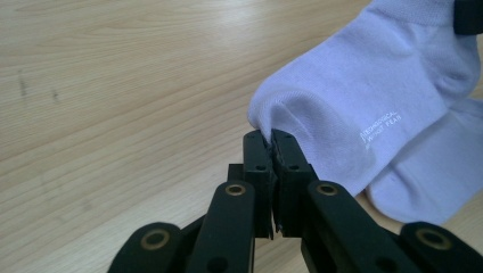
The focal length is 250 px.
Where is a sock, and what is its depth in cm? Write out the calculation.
Position in the image: (362, 92)
Edges: (329, 38), (416, 134)
Span in the image = √((416 - 329)² + (134 - 38)²) = 130 px
Physical span ≈ 7.8 cm
Depth = focal length × physical span / span in the image = 250 × 7.8 / 130 = 15.0 cm
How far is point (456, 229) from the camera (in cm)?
18.6
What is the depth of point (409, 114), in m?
0.148
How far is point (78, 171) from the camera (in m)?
0.174
